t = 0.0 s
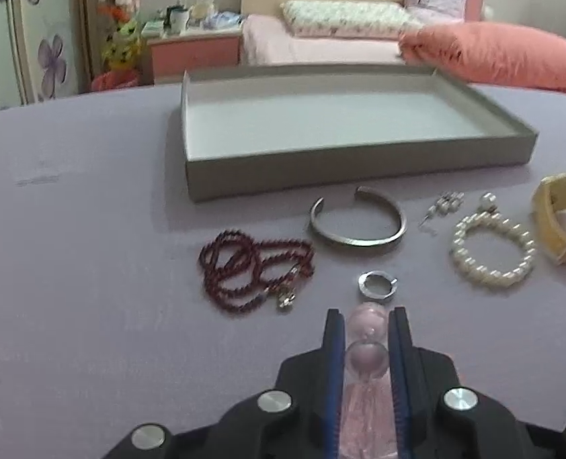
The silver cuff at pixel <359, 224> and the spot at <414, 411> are 224 mm apart.
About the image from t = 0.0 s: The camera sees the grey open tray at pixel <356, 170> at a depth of 320 mm.
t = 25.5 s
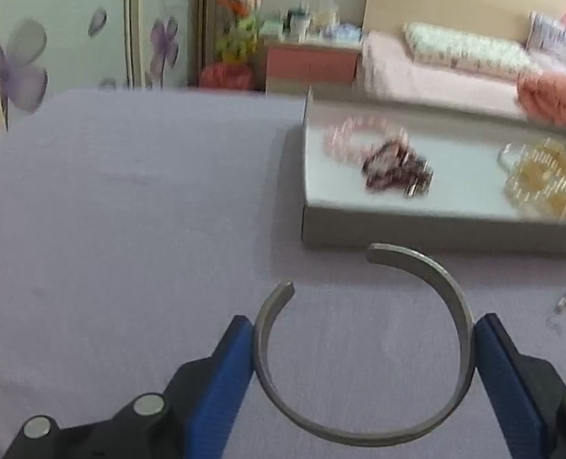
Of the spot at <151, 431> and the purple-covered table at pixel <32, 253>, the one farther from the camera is the purple-covered table at pixel <32, 253>.
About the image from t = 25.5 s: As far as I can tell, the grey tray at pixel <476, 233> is 255 mm from the camera.
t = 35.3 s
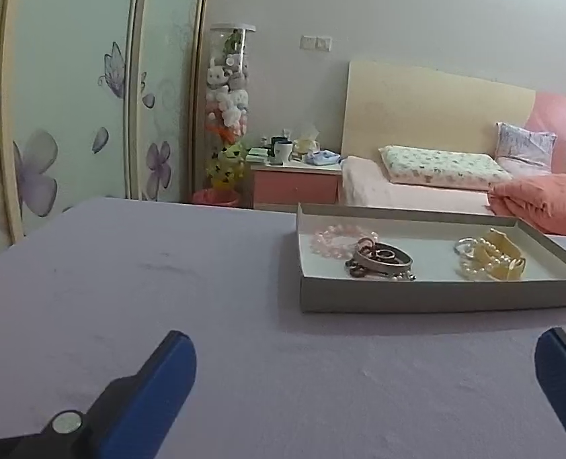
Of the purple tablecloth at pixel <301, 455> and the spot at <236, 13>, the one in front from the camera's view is the purple tablecloth at pixel <301, 455>.
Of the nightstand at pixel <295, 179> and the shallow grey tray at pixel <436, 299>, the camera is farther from the nightstand.
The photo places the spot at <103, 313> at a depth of 341 mm.
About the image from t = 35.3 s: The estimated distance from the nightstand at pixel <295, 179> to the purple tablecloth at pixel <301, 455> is 1951 mm.
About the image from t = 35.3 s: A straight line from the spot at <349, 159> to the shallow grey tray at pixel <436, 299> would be 1987 mm long.
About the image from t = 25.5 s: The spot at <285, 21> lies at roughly 1979 mm from the camera.
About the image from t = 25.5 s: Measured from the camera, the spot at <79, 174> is 338 mm away.
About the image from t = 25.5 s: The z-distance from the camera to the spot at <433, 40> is 1709 mm.
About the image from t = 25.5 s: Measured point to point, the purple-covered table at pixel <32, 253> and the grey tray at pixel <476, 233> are 313 mm apart.
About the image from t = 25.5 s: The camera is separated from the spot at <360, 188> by 329 mm.
